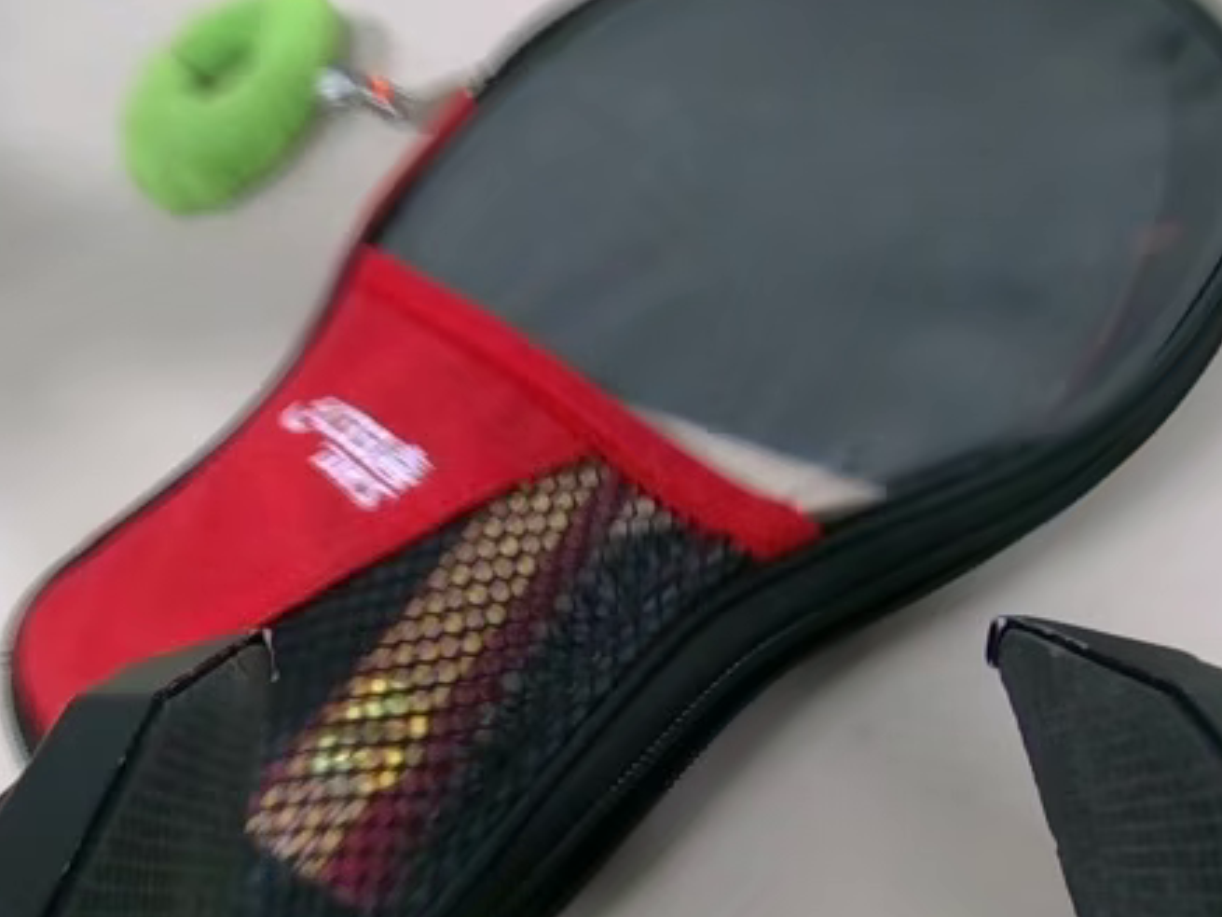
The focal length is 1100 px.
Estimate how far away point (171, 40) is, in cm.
31.1
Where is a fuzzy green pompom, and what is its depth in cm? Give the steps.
Location: (222, 104)
Endpoints: (139, 187), (325, 1)
Apparent size = √((325 - 139)² + (187 - 1)²) = 263 px
Actual size ≈ 7.4 cm
Depth = focal length · actual size / apparent size = 1100 · 7.4 / 263 = 31.0 cm
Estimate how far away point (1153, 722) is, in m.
0.08
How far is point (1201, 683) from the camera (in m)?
0.08
